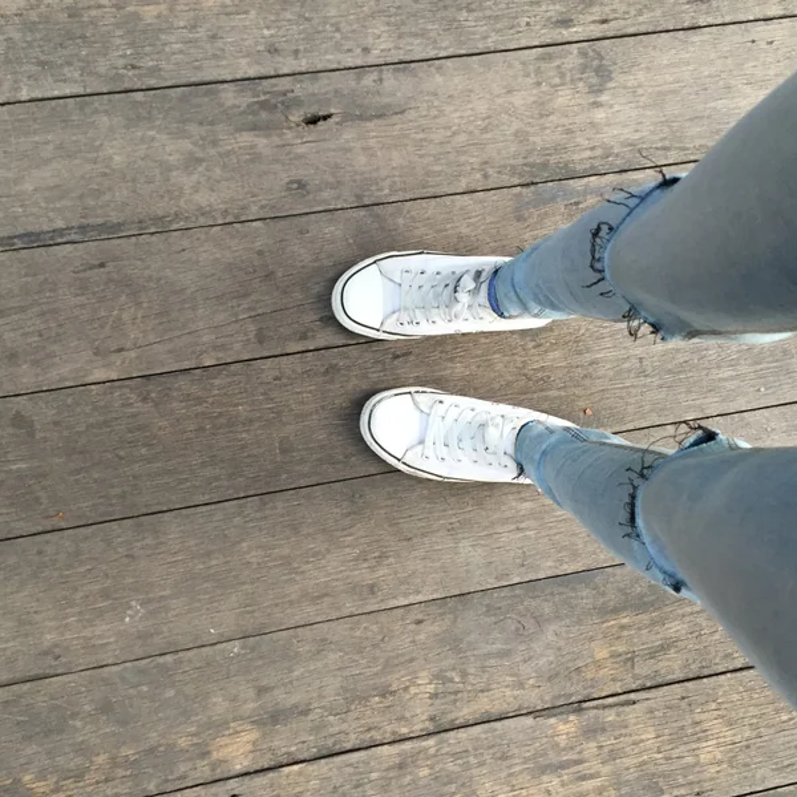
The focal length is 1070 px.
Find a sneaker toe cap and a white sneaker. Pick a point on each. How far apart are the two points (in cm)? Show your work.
Sneaker toe cap: at (395, 424), depth ≈ 118.8 cm
White sneaker: at (420, 295), depth ≈ 117.8 cm
Difference across the image ≈ 14.5 cm
Depth difference = 118.8 - 117.8 = 1.0 cm
Total distance = √(difference across the image² + depth difference²) = √(14.5² + 1.0²) = 14.5 cm
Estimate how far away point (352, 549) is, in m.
1.210
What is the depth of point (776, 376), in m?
1.247
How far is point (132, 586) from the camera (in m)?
1.186
